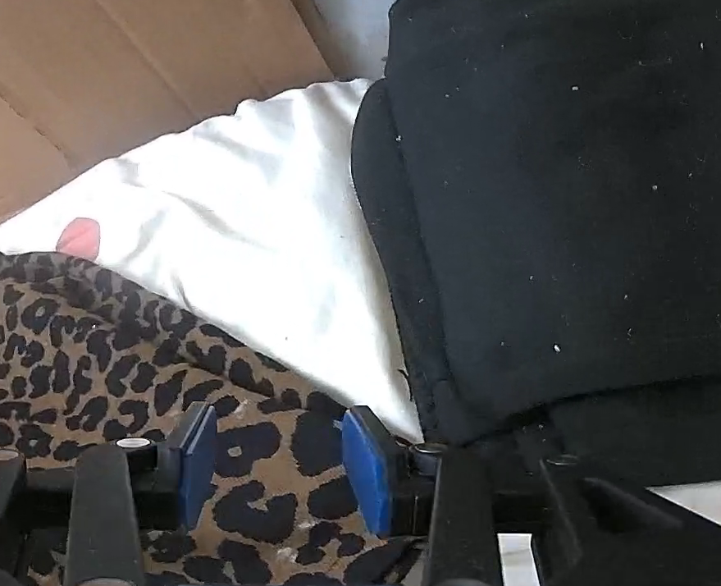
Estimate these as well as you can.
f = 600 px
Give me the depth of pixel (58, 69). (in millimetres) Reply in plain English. I'd say 380mm.
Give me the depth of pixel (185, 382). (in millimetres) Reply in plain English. I'd say 252mm.
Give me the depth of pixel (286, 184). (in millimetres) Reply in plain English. I'd say 324mm.
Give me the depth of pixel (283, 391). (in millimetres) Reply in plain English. I'd say 248mm.
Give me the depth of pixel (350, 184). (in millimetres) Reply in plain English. I'd say 306mm.
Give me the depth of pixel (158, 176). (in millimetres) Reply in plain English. I'd say 376mm.
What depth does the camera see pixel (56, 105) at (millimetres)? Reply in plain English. Close to 409mm.
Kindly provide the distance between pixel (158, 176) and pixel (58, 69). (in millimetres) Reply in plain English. Around 120mm.
